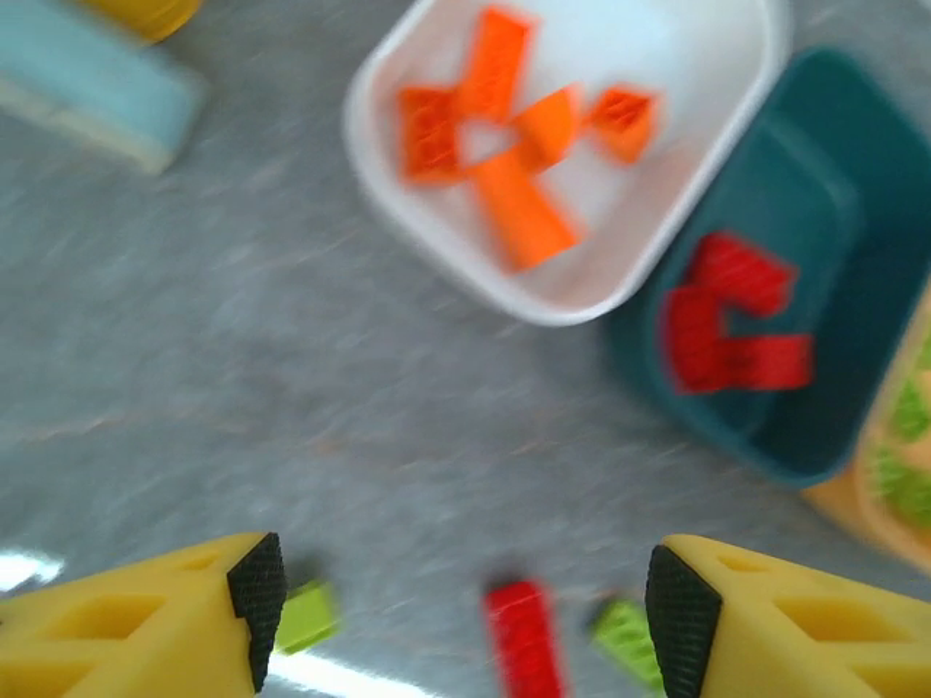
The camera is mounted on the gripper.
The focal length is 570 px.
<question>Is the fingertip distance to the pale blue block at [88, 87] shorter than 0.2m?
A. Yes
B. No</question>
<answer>B</answer>
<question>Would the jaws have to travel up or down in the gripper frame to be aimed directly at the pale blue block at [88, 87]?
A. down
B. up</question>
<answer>B</answer>
